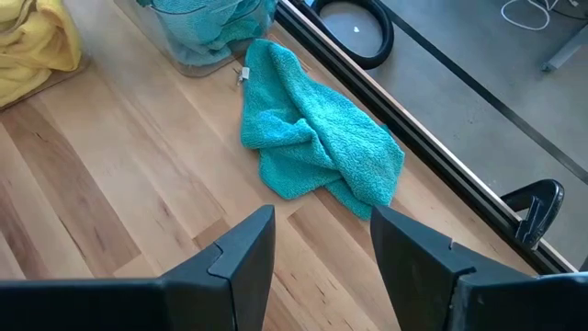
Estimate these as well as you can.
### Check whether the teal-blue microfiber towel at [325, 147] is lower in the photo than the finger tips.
No.

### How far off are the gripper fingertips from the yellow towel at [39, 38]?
Approximately 388 millimeters.

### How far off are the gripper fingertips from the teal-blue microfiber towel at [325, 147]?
Approximately 237 millimeters.

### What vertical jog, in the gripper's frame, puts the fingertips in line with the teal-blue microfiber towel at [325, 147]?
Down 45 millimeters.

